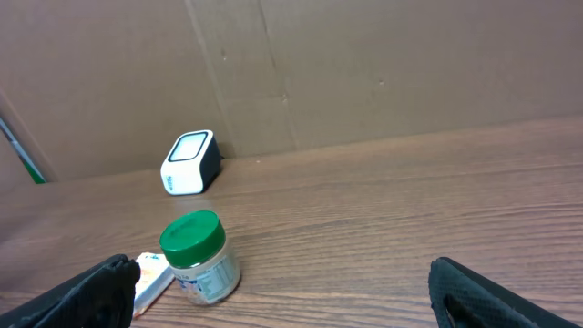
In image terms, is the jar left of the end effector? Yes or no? Yes
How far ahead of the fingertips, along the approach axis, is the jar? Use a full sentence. Along the tool axis, the jar sits beyond the tool tip by 158 mm.
